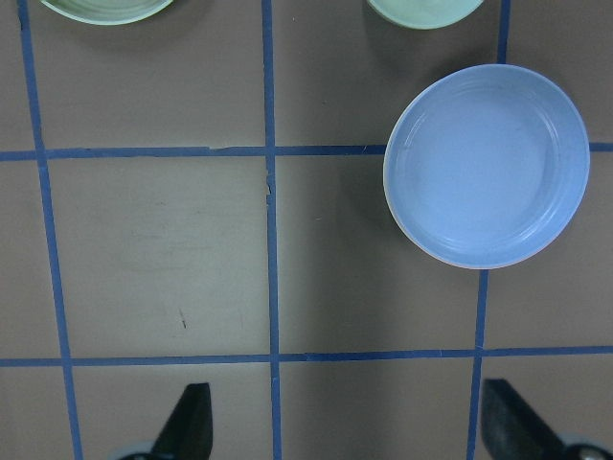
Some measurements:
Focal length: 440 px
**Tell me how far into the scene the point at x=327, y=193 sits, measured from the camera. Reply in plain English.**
The estimated depth of the point at x=327, y=193 from the camera is 48.6 cm.

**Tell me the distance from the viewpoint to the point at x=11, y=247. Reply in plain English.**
Measured from the camera, the point at x=11, y=247 is 48.4 cm away.

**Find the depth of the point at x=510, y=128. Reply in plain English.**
In camera coordinates, the point at x=510, y=128 has a depth of 46.9 cm.

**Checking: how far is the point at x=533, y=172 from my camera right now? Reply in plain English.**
The camera's distance to the point at x=533, y=172 comes out to 48.0 cm.

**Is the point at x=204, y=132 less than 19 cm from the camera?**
No

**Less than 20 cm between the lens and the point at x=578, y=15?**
No

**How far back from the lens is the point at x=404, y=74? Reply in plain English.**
Relative to the camera, the point at x=404, y=74 sits at a depth of 46.3 cm.

